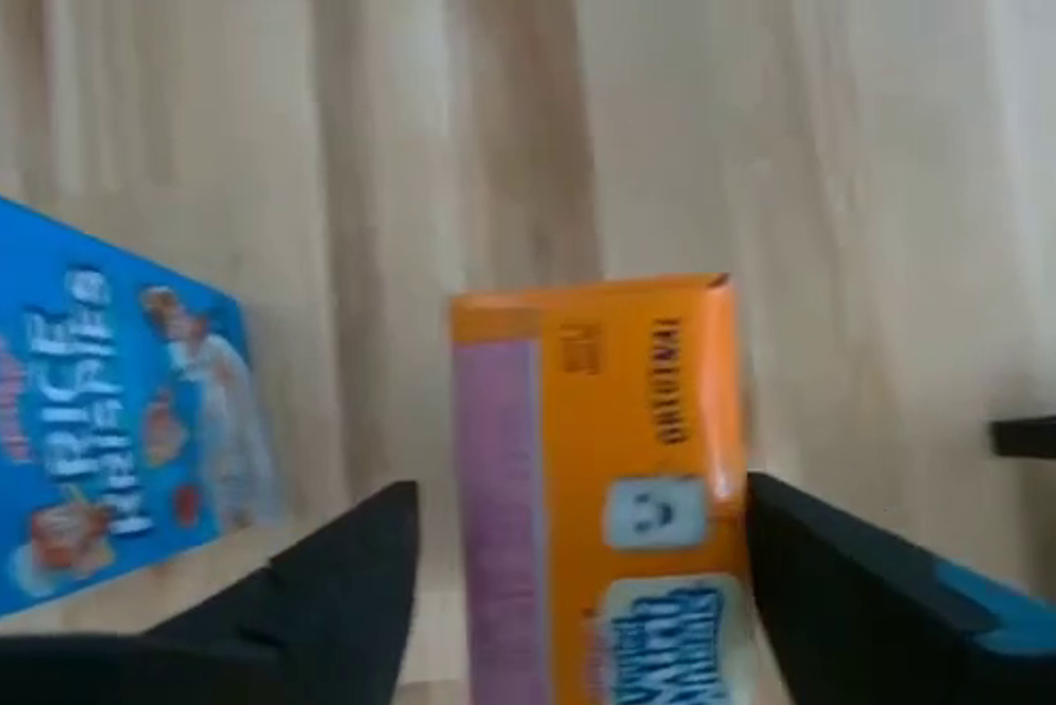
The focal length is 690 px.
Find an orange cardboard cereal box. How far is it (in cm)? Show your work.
Location: (601, 454)
Edge pixels: (465, 536), (743, 517)
Size in pixels = √((743 − 465)² + (536 − 517)²) = 279 px
Physical size ≈ 3.9 cm
Distance = focal length × physical size ÷ size in pixels = 690 × 3.9 ÷ 279 = 9.6 cm
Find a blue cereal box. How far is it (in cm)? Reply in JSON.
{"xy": [47, 439], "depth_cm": 12.3}
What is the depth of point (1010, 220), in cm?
22.2
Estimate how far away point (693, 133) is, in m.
0.224
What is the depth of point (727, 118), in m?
0.224
